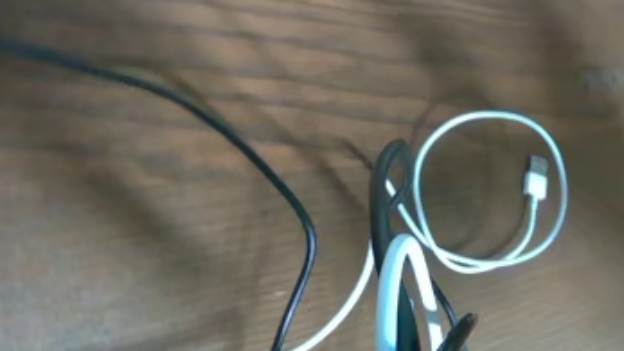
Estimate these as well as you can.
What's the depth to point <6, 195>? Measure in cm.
Approximately 21.6 centimetres.
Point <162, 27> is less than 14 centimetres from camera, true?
Nope.
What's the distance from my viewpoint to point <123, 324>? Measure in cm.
Approximately 22.7 centimetres.
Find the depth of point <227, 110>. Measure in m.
Approximately 0.261 metres.
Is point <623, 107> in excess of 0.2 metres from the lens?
Yep.
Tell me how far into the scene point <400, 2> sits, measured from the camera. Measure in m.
Approximately 0.322 metres.
